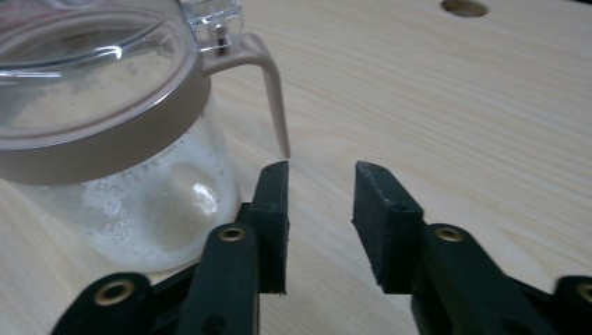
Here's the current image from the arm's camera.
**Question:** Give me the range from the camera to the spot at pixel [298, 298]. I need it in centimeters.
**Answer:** 14.1 centimeters

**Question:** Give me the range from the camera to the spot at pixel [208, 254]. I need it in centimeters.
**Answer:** 6.3 centimeters

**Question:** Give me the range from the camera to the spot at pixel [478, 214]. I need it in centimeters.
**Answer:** 16.7 centimeters

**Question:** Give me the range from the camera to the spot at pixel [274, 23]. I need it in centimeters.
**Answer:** 31.2 centimeters

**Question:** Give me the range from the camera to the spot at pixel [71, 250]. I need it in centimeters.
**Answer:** 15.7 centimeters

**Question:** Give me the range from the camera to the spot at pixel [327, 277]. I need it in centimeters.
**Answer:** 14.7 centimeters

